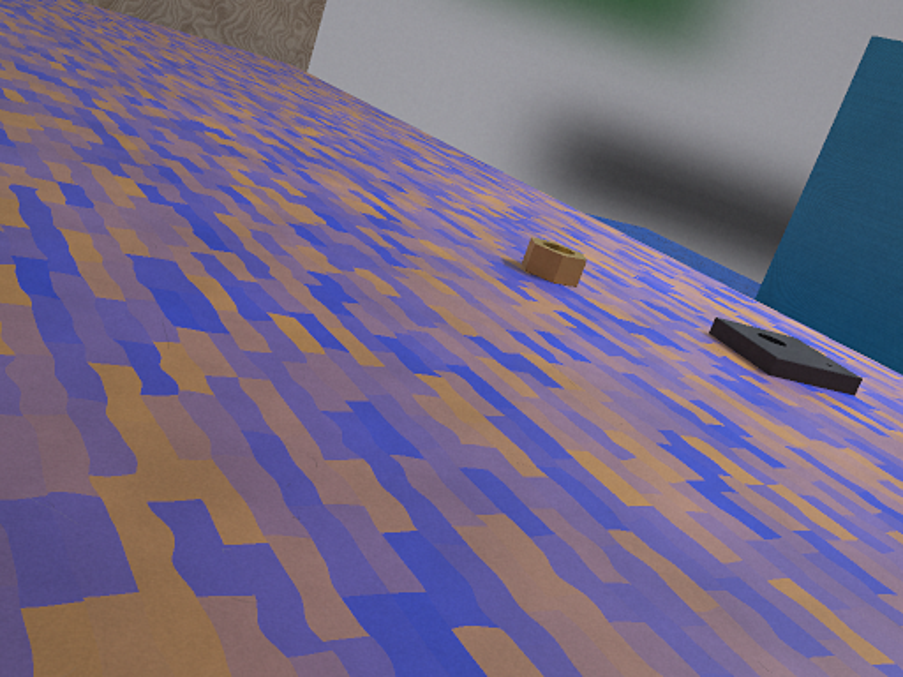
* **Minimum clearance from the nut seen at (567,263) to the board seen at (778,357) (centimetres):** 8.1 cm
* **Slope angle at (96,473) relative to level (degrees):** 0 degrees
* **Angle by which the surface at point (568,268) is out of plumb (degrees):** 1 degree
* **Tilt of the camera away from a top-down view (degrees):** 74 degrees
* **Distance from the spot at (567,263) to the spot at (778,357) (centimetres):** 12.5 cm
